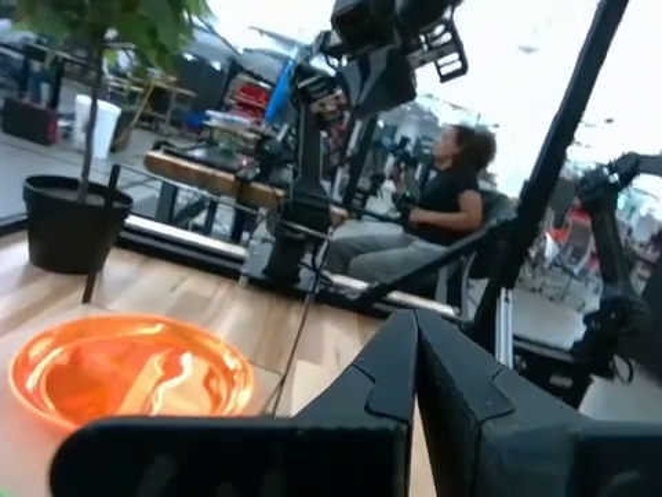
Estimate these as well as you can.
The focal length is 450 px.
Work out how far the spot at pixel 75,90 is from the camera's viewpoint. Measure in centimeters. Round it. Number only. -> 551
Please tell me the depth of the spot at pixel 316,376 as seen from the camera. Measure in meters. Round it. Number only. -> 0.52
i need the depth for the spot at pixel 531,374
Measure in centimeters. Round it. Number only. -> 77
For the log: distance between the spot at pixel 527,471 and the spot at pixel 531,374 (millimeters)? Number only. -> 824
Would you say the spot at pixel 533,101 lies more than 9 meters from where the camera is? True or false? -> false
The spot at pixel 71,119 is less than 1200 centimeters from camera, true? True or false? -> true
